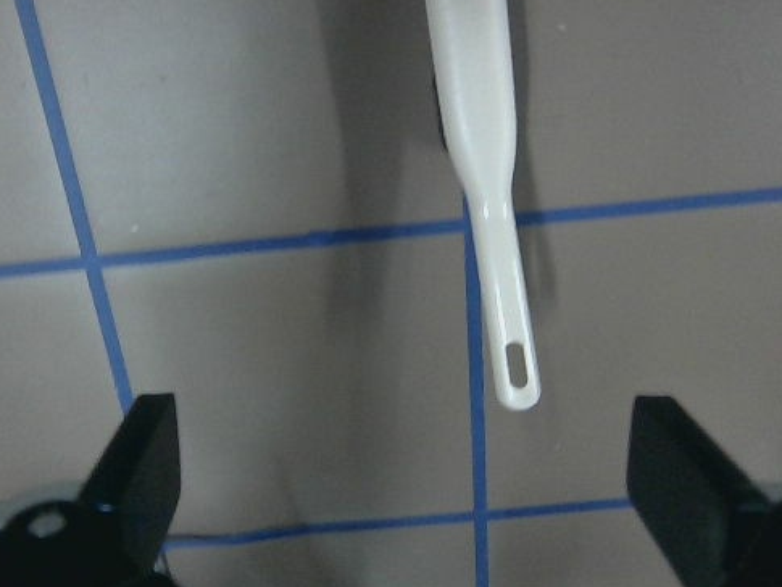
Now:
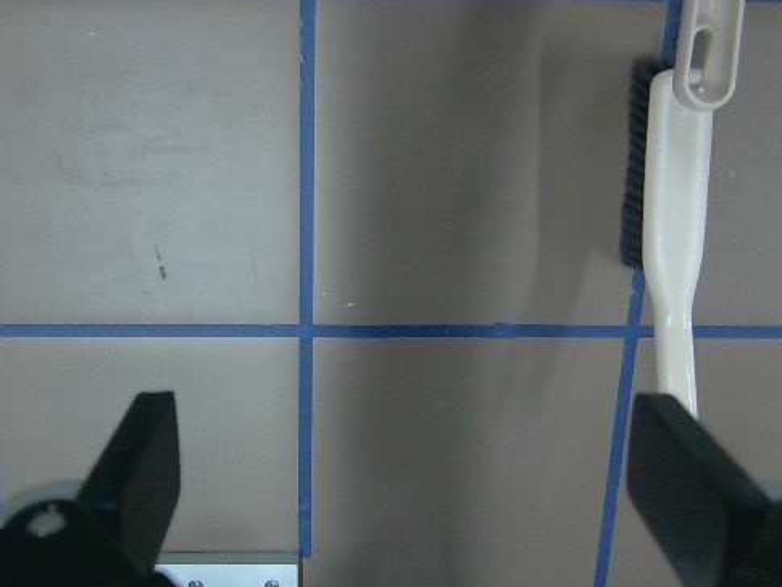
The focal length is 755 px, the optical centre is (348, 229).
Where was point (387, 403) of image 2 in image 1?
[205, 334]
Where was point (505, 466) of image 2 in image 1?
[351, 385]
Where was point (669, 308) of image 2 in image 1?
[484, 197]
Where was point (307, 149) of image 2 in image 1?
[40, 54]
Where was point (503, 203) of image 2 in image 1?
[291, 93]
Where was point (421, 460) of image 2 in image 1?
[257, 388]
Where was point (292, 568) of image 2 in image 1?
hidden
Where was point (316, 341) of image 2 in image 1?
[107, 273]
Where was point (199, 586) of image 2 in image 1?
hidden
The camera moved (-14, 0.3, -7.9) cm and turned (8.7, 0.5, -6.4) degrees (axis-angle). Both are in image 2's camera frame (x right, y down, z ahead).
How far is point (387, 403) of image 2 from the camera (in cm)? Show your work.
In image 1: (205, 334)
Lens distortion: small
With the camera's turn undone = (205, 334) rotated by (-8.7, -0.5, 6.4) degrees = (176, 437)
Disparity in x = 176 - 387 = -211 px
Pixels from centre = 176 - 348 = -172 px
Depth = (focal length * move right - pixels from centre * move ahead) / disparity = (755 * (-14) - (-172) * (-7.9)) / (-211) = (-10570 - 1358.8) / (-211) = -11928.8 / (-211) = 56.5 cm
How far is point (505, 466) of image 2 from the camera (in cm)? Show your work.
In image 1: (351, 385)
Lens distortion: small
With the camera's turn undone = (351, 385) rotated by (-8.7, -0.5, 6.4) degrees = (320, 508)
Disparity in x = 320 - 505 = -185 px
Pixels from centre = 320 - 348 = -28 px
Depth = (focal length * move right - pixels from centre * move ahead) / disparity = (755 * (-14) - (-28) * (-7.9)) / (-185) = (-10570 - 221.2) / (-185) = -10791.2 / (-185) = 58.3 cm
